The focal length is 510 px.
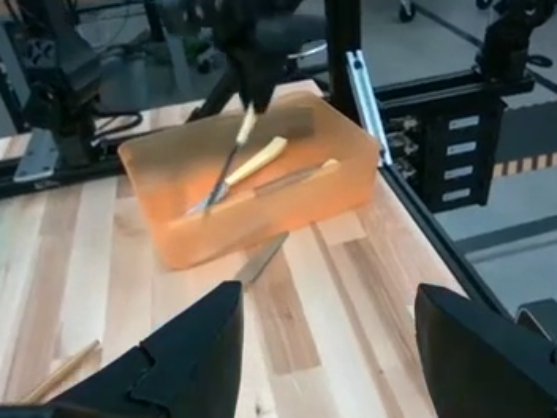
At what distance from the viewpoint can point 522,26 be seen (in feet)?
2.223

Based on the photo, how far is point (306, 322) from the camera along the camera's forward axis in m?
0.444

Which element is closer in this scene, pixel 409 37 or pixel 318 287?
pixel 318 287

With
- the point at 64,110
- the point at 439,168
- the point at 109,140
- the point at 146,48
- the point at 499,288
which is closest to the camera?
the point at 64,110

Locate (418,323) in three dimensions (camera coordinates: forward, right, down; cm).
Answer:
(10.3, 2.8, 2.3)

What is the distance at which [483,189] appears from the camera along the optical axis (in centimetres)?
81.1

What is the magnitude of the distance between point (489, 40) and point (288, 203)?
16.18 inches

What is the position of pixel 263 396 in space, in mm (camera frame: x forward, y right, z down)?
(389, -11, 143)

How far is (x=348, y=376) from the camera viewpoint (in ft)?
1.295

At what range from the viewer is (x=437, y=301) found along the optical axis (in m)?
0.094

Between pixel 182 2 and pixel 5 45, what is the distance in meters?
1.680

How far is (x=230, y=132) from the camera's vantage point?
66.5 centimetres

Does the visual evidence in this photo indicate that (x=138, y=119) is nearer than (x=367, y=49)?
Yes

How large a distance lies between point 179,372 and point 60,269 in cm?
51.8

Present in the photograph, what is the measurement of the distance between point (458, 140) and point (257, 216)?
38.7cm

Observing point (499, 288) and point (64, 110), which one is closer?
point (64, 110)

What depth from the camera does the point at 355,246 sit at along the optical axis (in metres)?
0.516

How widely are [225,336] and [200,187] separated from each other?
562 mm

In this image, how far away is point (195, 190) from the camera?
0.633 metres

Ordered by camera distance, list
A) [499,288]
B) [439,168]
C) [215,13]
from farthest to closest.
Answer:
[499,288], [439,168], [215,13]

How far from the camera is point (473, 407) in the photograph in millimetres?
80

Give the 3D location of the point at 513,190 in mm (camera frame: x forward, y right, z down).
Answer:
(2014, 929, -72)

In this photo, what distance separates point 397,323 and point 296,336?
8.6cm
